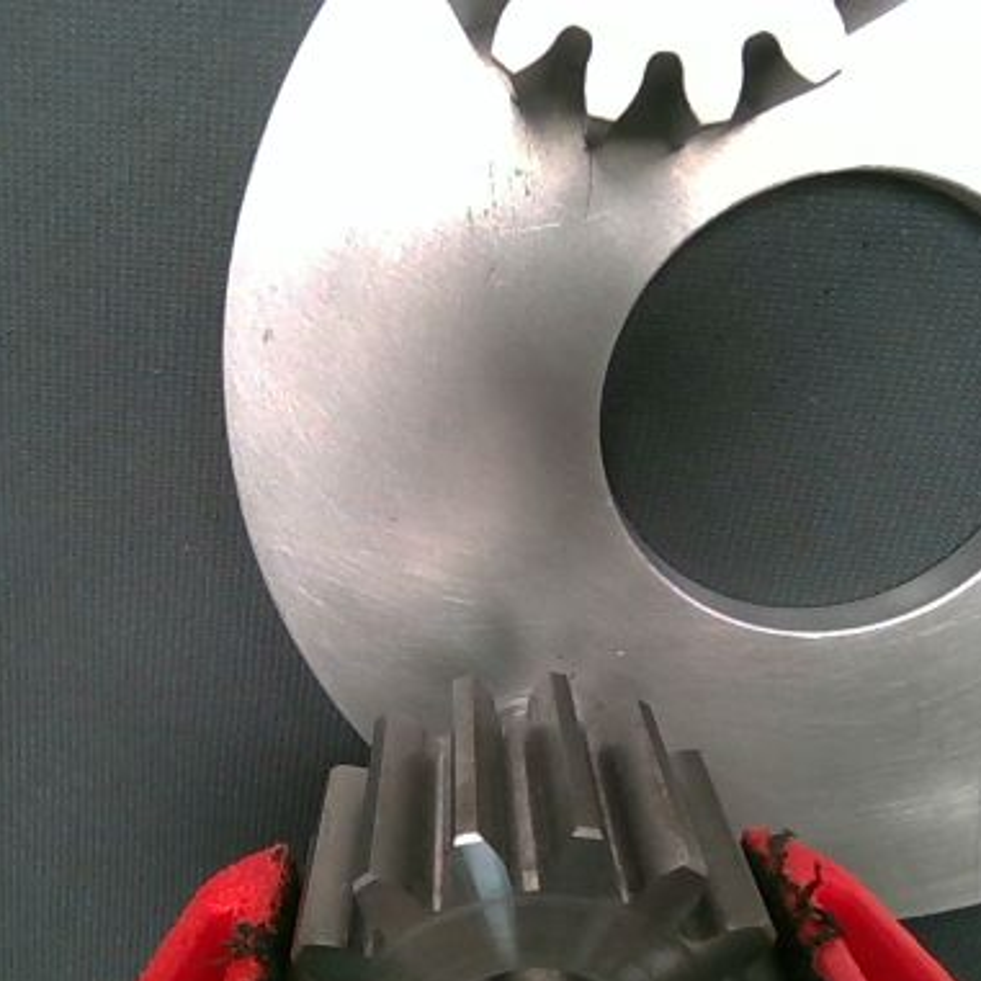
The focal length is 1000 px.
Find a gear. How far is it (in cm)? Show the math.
Position in the image: (534, 964)
Edge pixels: (303, 910), (776, 971)
Size in the image = √((776 - 303)² + (971 - 910)²) = 477 px
Actual size ≈ 3.8 cm
Distance = focal length · actual size / size in the image = 1000 · 3.8 / 477 = 8.0 cm
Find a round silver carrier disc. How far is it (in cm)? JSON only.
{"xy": [979, 727], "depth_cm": 11.9}
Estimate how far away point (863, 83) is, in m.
0.094
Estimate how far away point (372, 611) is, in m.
0.121
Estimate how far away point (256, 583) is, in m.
0.131
